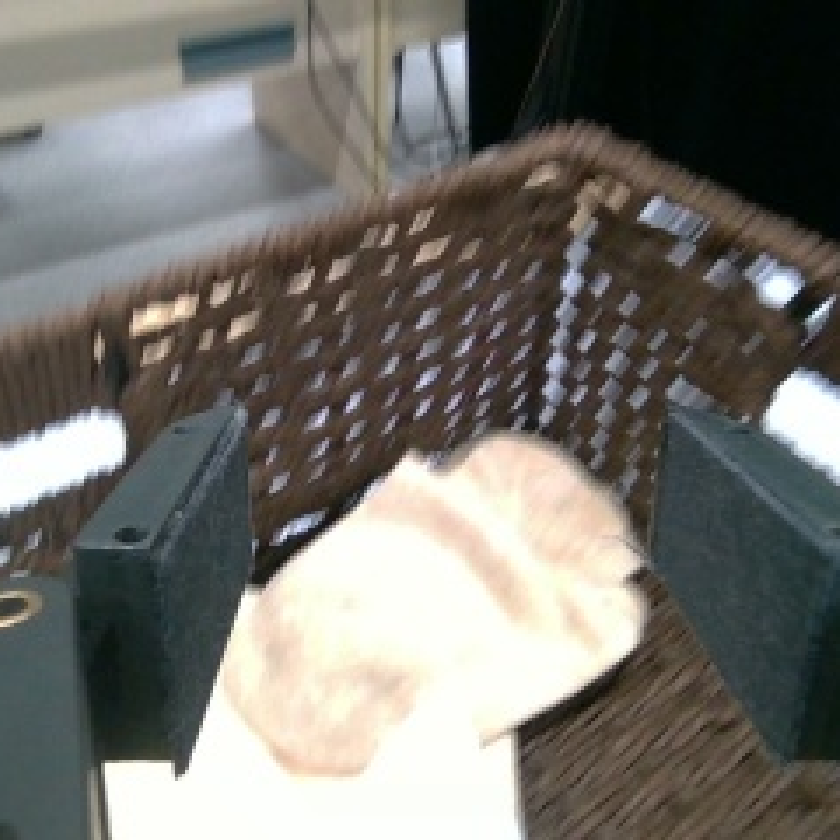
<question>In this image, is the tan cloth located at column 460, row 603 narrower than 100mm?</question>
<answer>Yes.</answer>
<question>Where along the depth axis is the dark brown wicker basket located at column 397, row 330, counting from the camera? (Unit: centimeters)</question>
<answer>Roughly 22.5cm.</answer>
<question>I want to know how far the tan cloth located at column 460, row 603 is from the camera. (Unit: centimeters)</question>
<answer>Roughly 21.8cm.</answer>
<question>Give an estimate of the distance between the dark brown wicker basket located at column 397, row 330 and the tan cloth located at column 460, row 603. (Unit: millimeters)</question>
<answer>Roughly 81mm.</answer>
